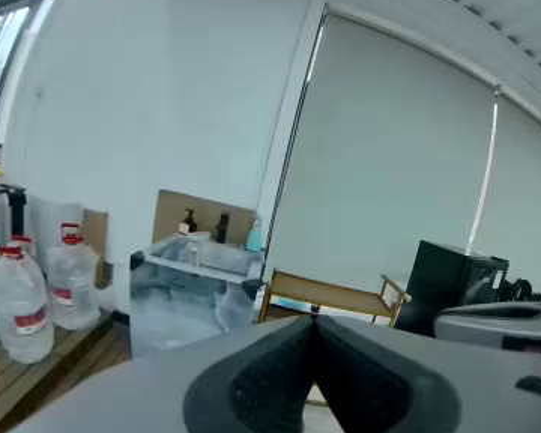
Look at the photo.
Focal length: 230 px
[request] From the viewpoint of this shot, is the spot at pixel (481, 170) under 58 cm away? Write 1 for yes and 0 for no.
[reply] 0
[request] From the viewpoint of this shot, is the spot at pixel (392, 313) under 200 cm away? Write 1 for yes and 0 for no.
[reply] 1
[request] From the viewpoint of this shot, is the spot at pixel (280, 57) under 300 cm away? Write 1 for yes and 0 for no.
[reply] 1
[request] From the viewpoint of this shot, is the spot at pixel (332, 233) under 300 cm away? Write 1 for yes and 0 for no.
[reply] 1
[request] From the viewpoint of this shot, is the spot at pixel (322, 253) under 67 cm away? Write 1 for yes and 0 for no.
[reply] 0
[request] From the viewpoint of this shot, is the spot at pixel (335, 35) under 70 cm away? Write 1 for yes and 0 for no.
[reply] 0
